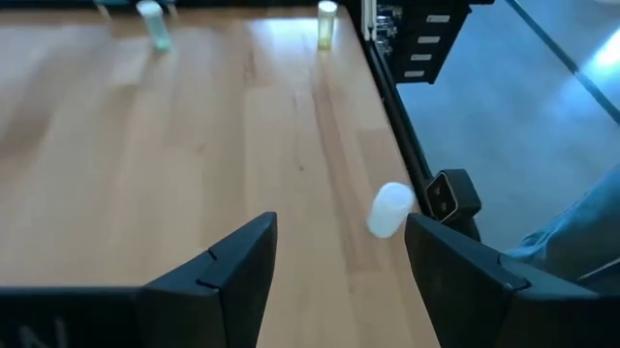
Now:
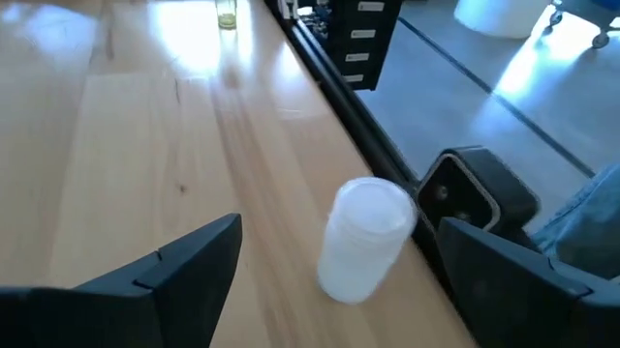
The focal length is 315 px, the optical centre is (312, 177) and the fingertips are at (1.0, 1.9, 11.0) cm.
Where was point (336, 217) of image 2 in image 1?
[377, 199]
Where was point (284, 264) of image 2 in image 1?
[351, 216]
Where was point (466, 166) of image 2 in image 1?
[448, 181]
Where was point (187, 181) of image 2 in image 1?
[304, 164]
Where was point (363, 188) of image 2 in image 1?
[392, 188]
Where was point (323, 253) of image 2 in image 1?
[370, 214]
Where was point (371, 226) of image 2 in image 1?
[393, 206]
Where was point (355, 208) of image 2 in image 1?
[386, 197]
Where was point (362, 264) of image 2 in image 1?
[387, 221]
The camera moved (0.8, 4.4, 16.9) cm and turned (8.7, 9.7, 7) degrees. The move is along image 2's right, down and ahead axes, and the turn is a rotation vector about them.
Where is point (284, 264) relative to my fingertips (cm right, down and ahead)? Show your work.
Same point in image 1: (351, 216)
Lens distortion: small
Without the rotation = (351, 216) rotated by (-8.7, -9.7, -7) degrees = (305, 263)
Shift in x = 305 − 284 = 21 px
Pixels from centre = 305 − 312 = -7 px
Depth = (focal length × move right − pixels from centre × move ahead) ÷ shift = (315 × 0.8 − (-7) × 16.9) ÷ 21 = (252 − (-118.3)) ÷ 21 = 370.3 ÷ 21 = 17.6 cm
Right of the camera = (x − centre x) × depth ÷ focal length = (284 − 312) × 17.6 ÷ 315 = -1.6 cm
Down from the camera = (y − centre y) × depth ÷ focal length = (264 − 177) × 17.6 ÷ 315 = 4.9 cm
From the fingertips = (right, down, depth) − fingertips = (-1.6, 4.9, 17.6) − (1.0, 1.9, 11.0) = (-2.6, 3.0, 6.6) cm
Between the fingers? no
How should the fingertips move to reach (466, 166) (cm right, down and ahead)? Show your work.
Same point in image 1: (448, 181)
Lens distortion: small
Without the rotation = (448, 181) rotated by (-8.7, -9.7, -7) degrees = (392, 215)
Shift in x = 392 − 466 = -74 px
Pixels from centre = 392 − 312 = 80 px
Depth = (focal length × move right − pixels from centre × move ahead) ÷ shift = (315 × 0.8 − 80 × 16.9) ÷ (-74) = (252 − 1352) ÷ (-74) = -1100 ÷ (-74) = 14.9 cm
Right of the camera = (x − centre x) × depth ÷ focal length = (466 − 312) × 14.9 ÷ 315 = 7.3 cm
Down from the camera = (y − centre y) × depth ÷ focal length = (166 − 177) × 14.9 ÷ 315 = -0.5 cm
From the fingertips = (right, down, depth) − fingertips = (7.3, -0.5, 14.9) − (1.0, 1.9, 11.0) = (6.3, -2.4, 3.9) cm
Between the fingers? no
